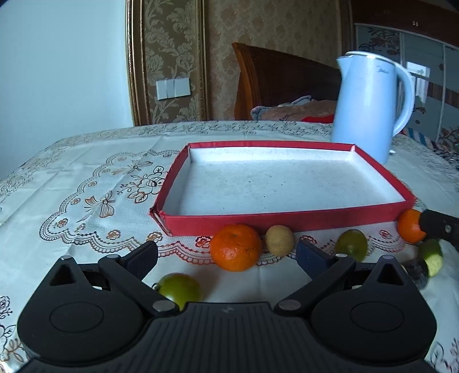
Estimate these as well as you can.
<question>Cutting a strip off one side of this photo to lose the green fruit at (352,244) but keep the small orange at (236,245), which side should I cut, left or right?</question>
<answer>Right.</answer>
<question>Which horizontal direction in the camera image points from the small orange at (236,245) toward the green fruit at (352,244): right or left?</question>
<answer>Right.</answer>
